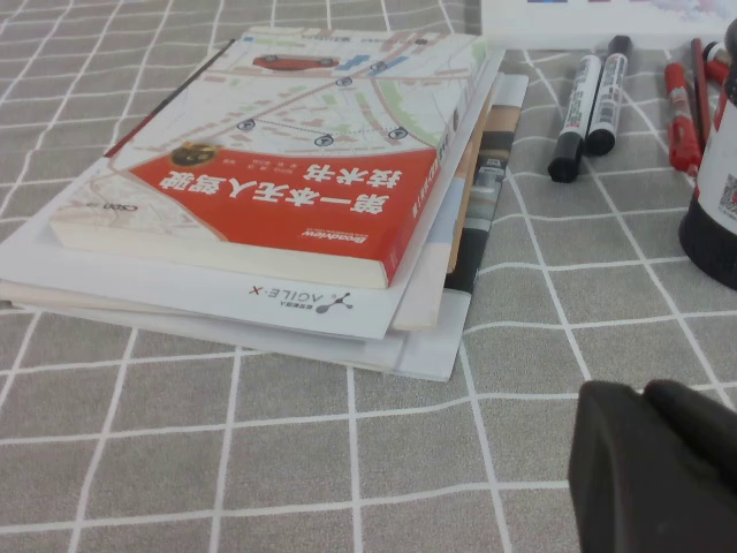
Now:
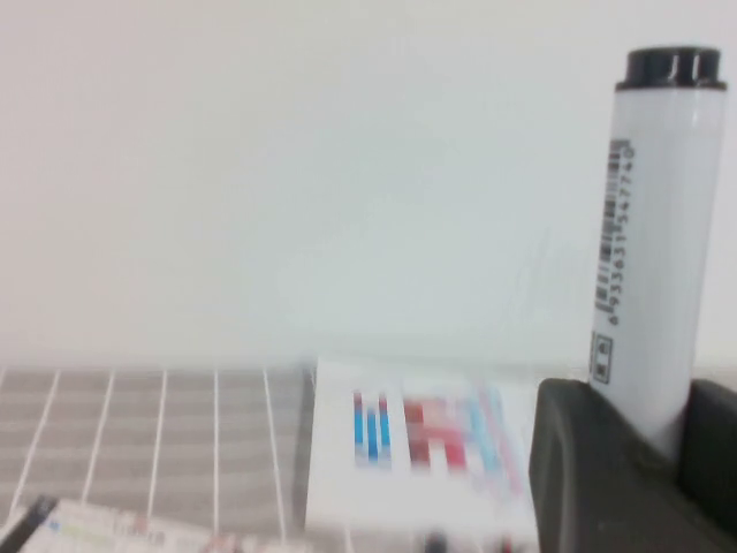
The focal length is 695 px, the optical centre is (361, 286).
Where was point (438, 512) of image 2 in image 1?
[620, 24]
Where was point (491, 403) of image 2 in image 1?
out of view
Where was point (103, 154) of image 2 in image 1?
out of view
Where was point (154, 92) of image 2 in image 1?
out of view
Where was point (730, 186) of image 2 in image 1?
out of view
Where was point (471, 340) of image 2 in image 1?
out of view
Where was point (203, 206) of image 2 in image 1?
out of view
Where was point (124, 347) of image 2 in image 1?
out of view
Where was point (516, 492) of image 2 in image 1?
[706, 12]
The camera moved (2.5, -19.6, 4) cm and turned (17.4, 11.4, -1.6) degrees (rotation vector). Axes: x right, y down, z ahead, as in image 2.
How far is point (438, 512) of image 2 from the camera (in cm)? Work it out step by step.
Match in image 1: (620, 24)
Lens distortion: small
With the camera's turn undone = (620, 24) rotated by (-17.4, -11.4, 1.6) degrees = (464, 259)
Parallax in y = 259 − 512 = -253 px
Pixels from centre = 259 − 286 = -27 px
Depth = (focal length × move down − pixels from centre × move ahead) ÷ parallax = (695 × (-19.6) − (-27) × 4) ÷ (-253) = (-13622 − (-108)) ÷ (-253) = -13514 ÷ (-253) = 53.4 cm
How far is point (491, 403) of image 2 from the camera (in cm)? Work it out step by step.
Match in image 1: out of view, so can't triangulate
Depth by eye ≈ 68.8 cm
